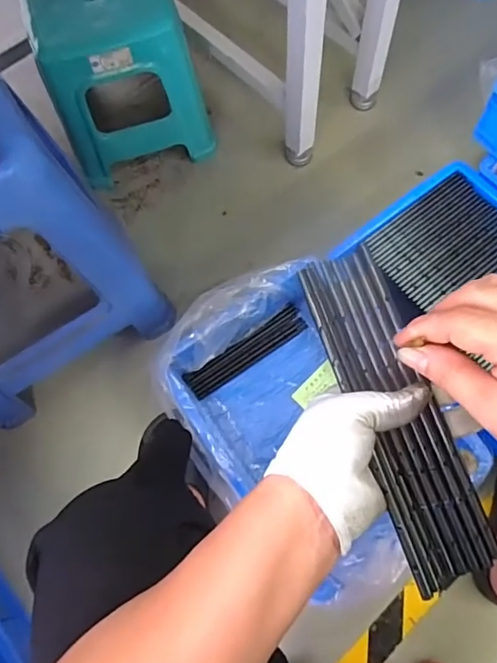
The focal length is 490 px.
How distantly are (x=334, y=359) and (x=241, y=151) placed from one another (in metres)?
0.783

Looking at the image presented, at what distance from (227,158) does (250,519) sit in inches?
34.05

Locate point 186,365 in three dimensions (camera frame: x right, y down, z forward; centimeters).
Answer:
(-9.7, 5.3, 77.1)

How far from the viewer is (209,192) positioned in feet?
3.227

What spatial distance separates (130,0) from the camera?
0.789 m

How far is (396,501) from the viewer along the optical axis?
12.58 inches

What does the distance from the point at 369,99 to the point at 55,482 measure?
0.930 m

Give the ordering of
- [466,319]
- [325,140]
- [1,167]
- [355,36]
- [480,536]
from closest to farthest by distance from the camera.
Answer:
[466,319] → [480,536] → [1,167] → [355,36] → [325,140]

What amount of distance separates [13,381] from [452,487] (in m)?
0.616

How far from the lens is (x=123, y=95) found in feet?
3.567

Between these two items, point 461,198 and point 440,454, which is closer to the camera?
point 440,454

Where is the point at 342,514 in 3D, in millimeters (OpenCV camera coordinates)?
(53, 104, 279)

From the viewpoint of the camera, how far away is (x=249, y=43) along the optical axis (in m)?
1.224

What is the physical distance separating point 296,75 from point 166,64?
209mm

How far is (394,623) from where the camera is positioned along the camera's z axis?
0.703m

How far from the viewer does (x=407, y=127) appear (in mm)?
1041

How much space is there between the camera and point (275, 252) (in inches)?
37.15

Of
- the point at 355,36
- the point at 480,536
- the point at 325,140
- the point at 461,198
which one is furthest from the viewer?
the point at 325,140

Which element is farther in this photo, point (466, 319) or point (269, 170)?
point (269, 170)

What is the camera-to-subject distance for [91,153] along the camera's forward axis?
2.976 ft

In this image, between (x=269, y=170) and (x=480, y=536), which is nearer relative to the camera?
(x=480, y=536)

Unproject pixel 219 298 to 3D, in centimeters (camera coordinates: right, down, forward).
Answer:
(-4.5, -5.2, 77.7)

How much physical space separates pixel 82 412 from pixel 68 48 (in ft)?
1.877
